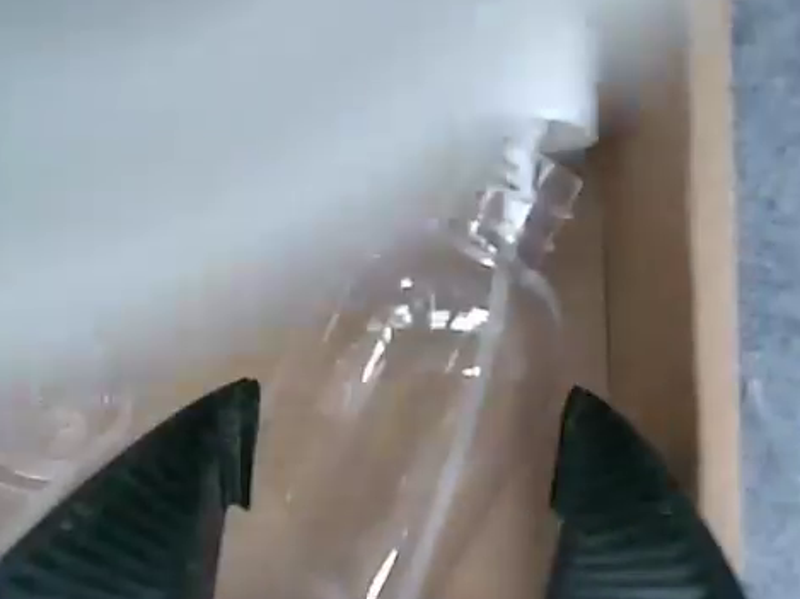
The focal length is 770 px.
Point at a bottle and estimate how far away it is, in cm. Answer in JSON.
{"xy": [386, 459], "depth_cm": 14.8}
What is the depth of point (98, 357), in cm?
15.3
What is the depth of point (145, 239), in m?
0.15
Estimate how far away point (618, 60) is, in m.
0.13
